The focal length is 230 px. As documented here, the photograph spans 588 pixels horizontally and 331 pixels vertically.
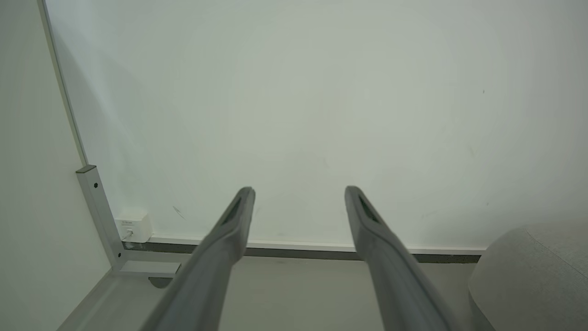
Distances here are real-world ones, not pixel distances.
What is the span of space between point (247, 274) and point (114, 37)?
76.8 centimetres

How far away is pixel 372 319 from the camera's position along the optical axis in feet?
2.022

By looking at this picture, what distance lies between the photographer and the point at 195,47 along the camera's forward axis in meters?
0.548

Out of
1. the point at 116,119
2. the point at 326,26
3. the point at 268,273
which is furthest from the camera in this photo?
the point at 268,273

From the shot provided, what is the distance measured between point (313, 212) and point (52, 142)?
66.9cm

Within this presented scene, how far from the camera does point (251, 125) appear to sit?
0.624 metres

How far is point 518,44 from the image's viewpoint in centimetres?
53.4

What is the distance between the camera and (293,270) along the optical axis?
0.763 meters

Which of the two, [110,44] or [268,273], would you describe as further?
[268,273]

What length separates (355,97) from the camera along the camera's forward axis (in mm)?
594

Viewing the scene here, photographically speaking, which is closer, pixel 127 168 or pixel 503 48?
pixel 503 48

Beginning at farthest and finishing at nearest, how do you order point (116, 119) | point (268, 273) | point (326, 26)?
point (268, 273) → point (116, 119) → point (326, 26)

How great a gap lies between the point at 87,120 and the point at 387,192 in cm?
91.7

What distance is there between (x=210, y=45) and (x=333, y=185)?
51.0 cm

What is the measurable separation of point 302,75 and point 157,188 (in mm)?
559

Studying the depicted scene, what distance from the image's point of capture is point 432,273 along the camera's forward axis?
0.763 metres

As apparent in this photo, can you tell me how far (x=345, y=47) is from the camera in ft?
1.796

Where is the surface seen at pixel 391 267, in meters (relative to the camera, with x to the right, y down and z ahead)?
(0.028, 0.027, 0.065)

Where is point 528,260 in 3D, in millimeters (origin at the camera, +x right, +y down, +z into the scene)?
(496, 179, 445)

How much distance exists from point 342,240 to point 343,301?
0.636ft

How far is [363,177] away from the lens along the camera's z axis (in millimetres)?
686

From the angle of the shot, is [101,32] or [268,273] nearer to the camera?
[101,32]

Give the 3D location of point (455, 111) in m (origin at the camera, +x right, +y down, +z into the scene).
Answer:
(0.447, -0.179, 0.605)
